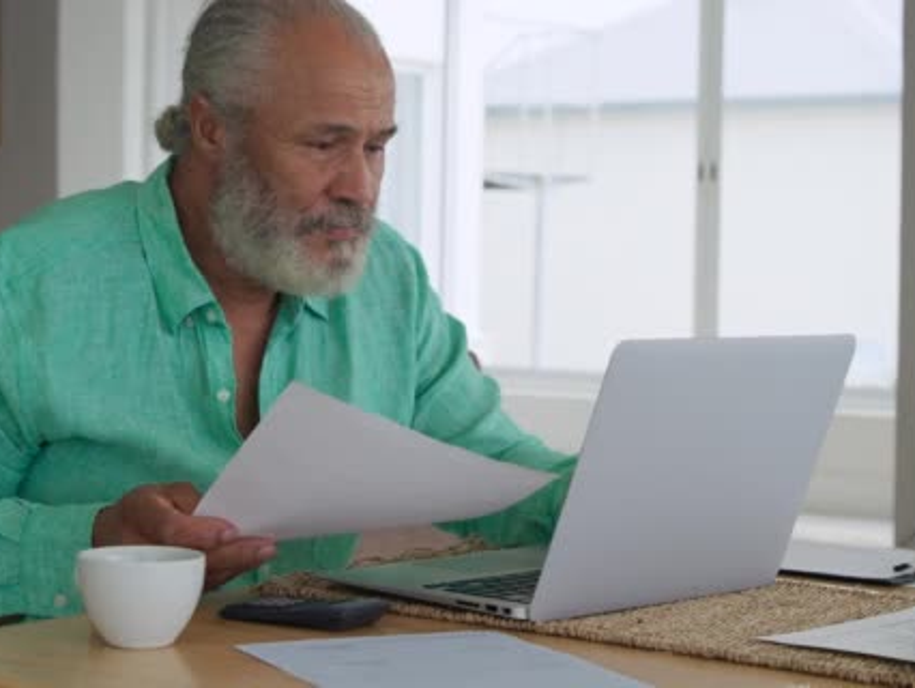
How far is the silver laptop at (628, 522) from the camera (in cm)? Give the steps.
Opposite edges: (328, 578), (802, 505)
Actual span ≈ 35.6 cm
Span in the image = sqrt((802 - 328)^2 + (578 - 505)^2) = 480 px
Focal length ≈ 2710 px
Distance from the camera = focal length * actual span / span in the image = 2710 * 35.6 / 480 = 201.0 cm
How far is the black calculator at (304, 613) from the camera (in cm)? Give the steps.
Opposite edges: (218, 614), (385, 614)
Actual span ≈ 11.8 cm
Span in the image = 385 - 218 = 167 px
Distance from the camera = focal length * actual span / span in the image = 2710 * 11.8 / 167 = 191.5 cm
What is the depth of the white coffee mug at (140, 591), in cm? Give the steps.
Opposite edges: (77, 584), (204, 584)
Actual span ≈ 8.6 cm
Span in the image = 204 - 77 = 127 px
Distance from the camera = focal length * actual span / span in the image = 2710 * 8.6 / 127 = 183.5 cm
